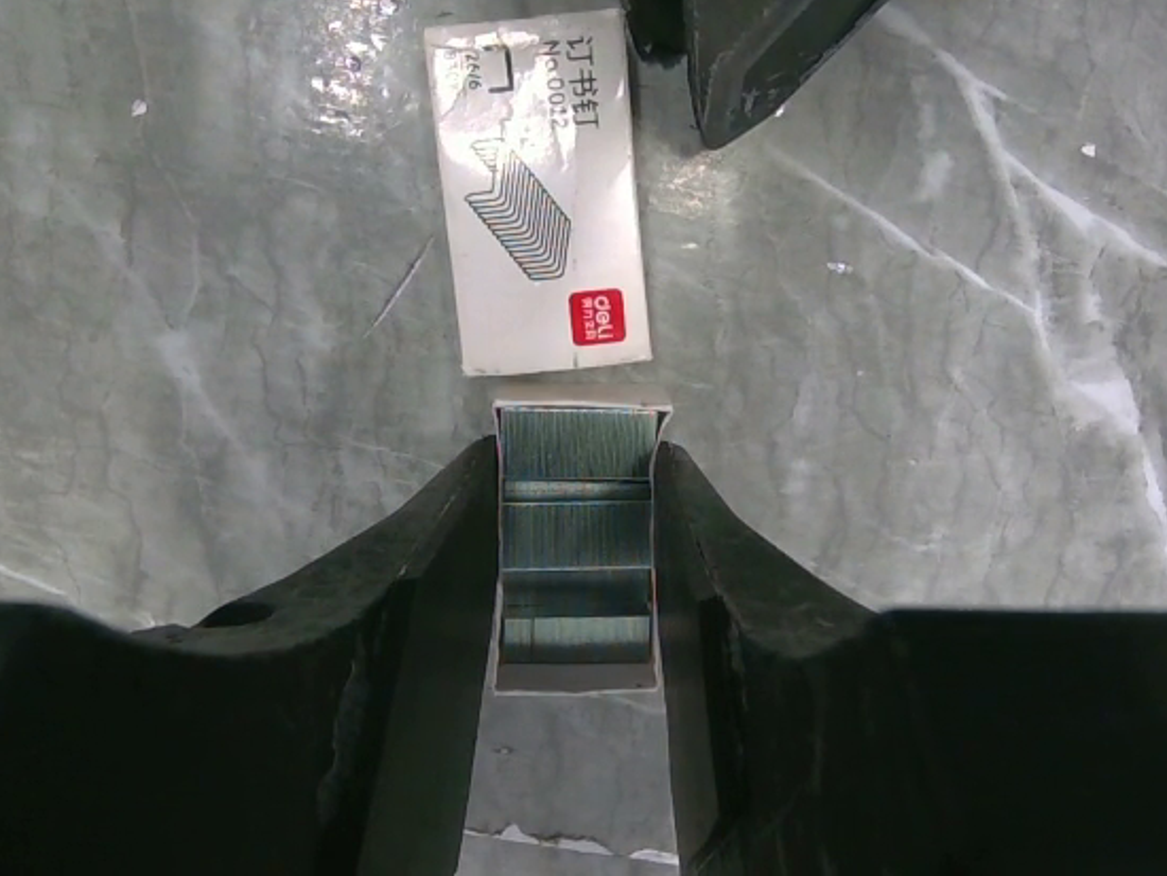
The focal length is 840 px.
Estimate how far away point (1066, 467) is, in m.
0.161
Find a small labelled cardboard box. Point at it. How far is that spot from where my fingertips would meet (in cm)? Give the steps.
Where the fingertips would meet: at (575, 466), depth ≈ 14.9 cm
Small labelled cardboard box: at (531, 96), depth ≈ 12.6 cm
Forward = object depth - fingertip depth = 12.6 - 14.9 = -2.3 cm
Right of the fingertips ≈ -0.6 cm
Down from the fingertips ≈ -5.9 cm
Total distance = √(forward² + right² + down²) = √((-2.3)² + (-0.6)² + (-5.9)²) = 6.4 cm
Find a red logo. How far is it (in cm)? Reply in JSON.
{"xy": [597, 312], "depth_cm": 13.2}
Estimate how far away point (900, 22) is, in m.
0.144
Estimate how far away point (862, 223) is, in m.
0.149
